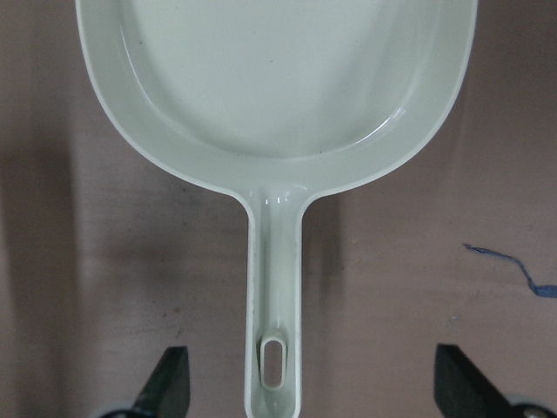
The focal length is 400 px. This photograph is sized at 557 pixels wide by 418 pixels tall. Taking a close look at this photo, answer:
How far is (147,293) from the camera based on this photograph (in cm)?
30.3

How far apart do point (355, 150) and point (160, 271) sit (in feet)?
0.55

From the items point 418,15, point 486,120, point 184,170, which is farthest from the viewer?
point 486,120

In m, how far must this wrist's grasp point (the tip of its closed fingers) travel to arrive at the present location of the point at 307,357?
0.17

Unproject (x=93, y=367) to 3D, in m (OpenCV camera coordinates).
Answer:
(-0.145, 0.124, 0.314)

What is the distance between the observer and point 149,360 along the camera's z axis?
31.4 centimetres

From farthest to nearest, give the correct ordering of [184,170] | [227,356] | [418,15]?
[227,356] > [418,15] > [184,170]

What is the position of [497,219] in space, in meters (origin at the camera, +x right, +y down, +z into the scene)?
(0.160, 0.008, 0.298)

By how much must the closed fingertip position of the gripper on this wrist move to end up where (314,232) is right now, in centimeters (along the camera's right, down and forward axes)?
(1.3, -4.1, 13.6)

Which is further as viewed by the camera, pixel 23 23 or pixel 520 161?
pixel 520 161

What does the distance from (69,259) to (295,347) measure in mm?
183

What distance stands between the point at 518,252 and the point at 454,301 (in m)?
0.06

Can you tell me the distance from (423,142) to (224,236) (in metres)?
0.15

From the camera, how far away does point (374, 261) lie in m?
0.30

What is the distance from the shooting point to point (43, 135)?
0.28m

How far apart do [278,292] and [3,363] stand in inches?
9.48

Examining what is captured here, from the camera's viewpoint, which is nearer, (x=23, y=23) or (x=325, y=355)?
(x=23, y=23)

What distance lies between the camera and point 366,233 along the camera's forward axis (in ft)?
0.98

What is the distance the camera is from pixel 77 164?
28.2 cm

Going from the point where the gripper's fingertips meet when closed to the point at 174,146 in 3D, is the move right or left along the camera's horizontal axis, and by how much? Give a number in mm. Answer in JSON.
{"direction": "left", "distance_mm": 78}

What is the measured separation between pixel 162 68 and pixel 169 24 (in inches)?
1.09

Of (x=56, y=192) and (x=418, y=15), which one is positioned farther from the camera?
(x=56, y=192)

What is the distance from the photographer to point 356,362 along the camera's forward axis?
0.32m

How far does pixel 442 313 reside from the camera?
312 mm

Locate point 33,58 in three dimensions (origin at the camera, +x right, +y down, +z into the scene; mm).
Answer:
(-164, -100, 267)

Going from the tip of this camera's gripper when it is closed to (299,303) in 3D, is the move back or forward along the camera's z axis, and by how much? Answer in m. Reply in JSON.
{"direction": "forward", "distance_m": 0.062}

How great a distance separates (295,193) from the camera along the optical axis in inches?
9.01
